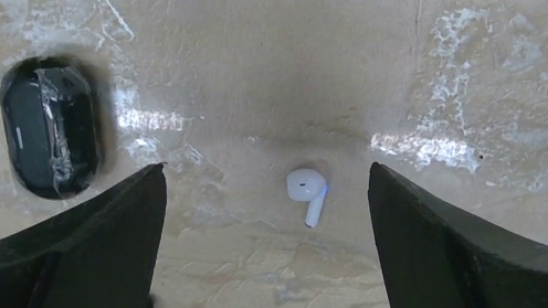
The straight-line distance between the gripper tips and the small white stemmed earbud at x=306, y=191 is 6.2 centimetres.
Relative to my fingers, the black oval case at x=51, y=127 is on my left.
